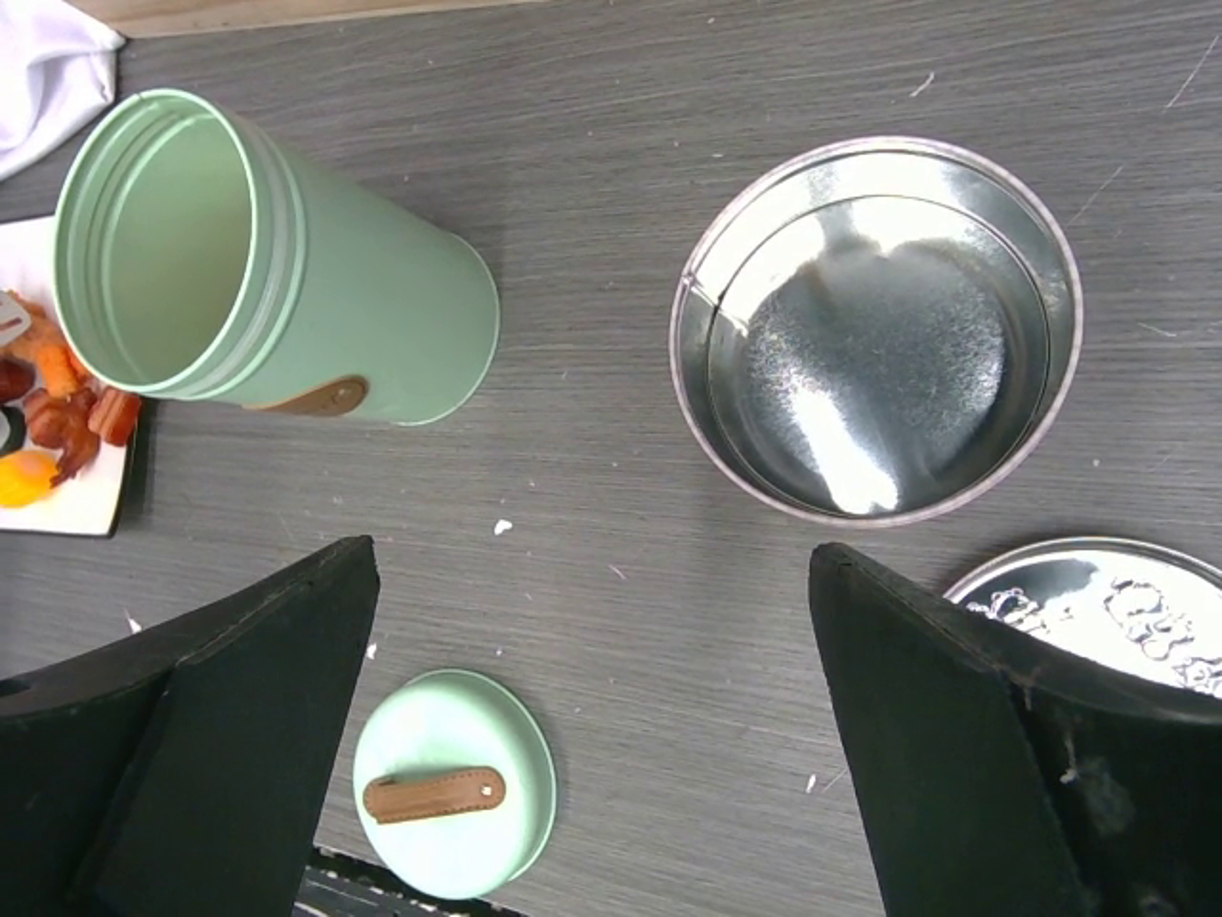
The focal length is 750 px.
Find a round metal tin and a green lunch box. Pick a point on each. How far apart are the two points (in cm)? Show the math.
Round metal tin: pixel (877, 325), depth ≈ 30.9 cm
Green lunch box: pixel (270, 268), depth ≈ 24.7 cm
Offset in the image plane ≈ 22.4 cm
Depth offset = 30.9 − 24.7 = 6.2 cm
Distance = √(offset in the image plane² + depth offset²) = √(22.4² + 6.2²) = 23.2 cm
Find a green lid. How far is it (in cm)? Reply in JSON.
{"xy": [455, 784], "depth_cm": 35.1}
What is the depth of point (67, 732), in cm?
6.3
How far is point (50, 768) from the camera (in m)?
0.061
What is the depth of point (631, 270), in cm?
35.6
